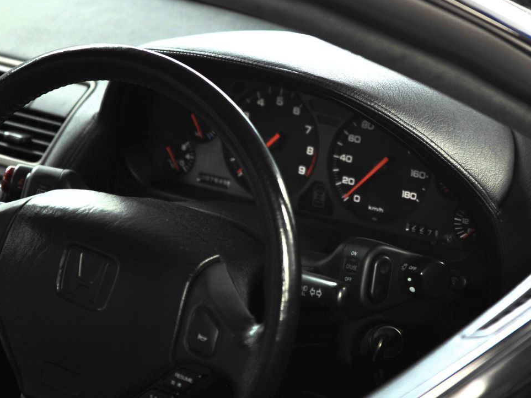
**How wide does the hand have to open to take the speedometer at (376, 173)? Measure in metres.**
approx. 0.100 m

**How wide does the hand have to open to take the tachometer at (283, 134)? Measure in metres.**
approx. 0.101 m

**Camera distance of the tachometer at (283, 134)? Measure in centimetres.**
approx. 122.9 cm

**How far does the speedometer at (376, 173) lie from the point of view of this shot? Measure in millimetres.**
approx. 1173 mm

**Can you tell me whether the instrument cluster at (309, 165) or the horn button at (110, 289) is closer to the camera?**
the horn button

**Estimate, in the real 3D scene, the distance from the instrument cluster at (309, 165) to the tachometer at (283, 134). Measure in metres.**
approx. 0.040 m

